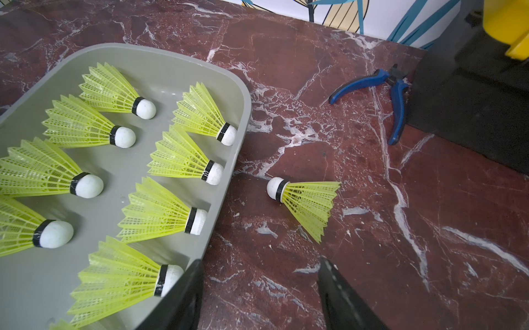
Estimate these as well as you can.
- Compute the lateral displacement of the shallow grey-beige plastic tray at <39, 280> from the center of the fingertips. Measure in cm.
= left 23.2
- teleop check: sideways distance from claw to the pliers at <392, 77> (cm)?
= right 21.7
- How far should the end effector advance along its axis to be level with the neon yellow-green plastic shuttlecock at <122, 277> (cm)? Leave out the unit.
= 3.8
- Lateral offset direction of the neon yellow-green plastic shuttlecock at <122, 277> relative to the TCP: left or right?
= left
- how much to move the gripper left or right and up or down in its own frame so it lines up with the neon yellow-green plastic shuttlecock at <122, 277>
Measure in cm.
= left 12.0, then down 6.6
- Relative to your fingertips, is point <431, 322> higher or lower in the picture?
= lower
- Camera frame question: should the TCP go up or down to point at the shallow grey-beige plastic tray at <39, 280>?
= down
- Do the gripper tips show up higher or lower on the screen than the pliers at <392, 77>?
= lower
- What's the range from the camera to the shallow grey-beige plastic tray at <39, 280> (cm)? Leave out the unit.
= 19.4
